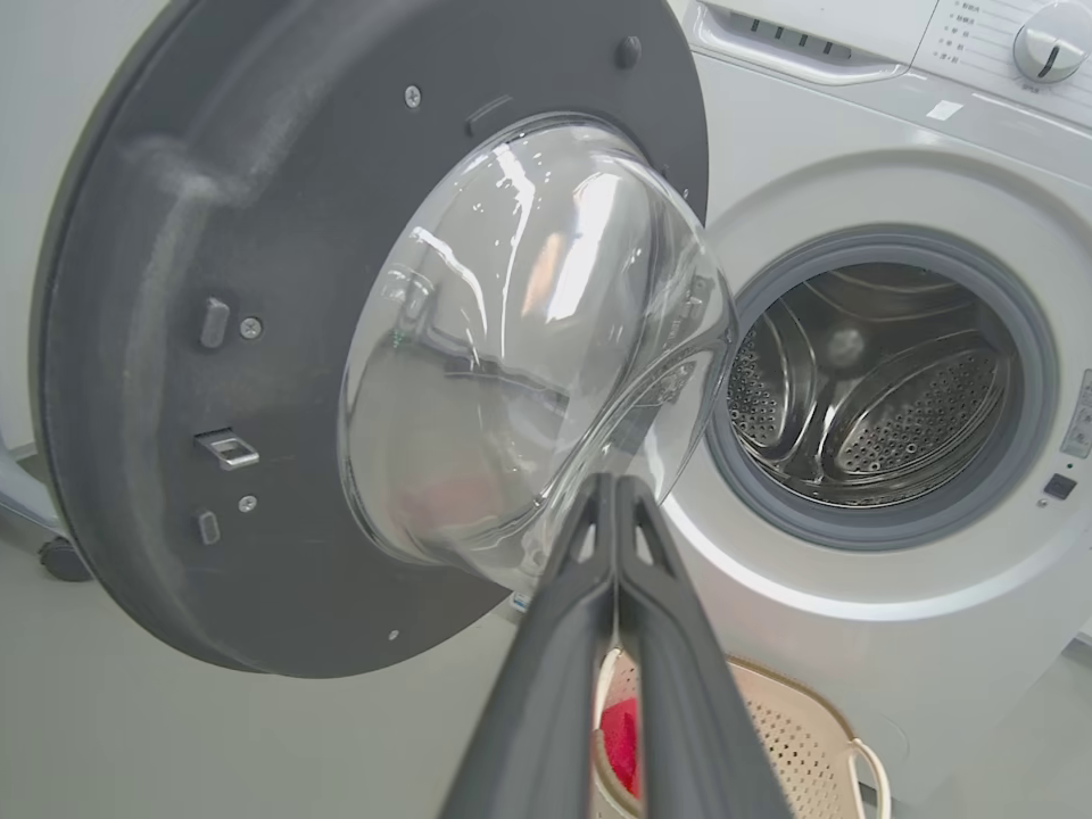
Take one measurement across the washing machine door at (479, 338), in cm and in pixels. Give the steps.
Real span ≈ 33.1 cm
Edges: (34, 338), (729, 338)
Span in the image = 729 - 34 = 695 px
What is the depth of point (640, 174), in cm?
29.3
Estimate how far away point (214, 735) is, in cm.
49.9
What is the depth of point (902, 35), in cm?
41.5
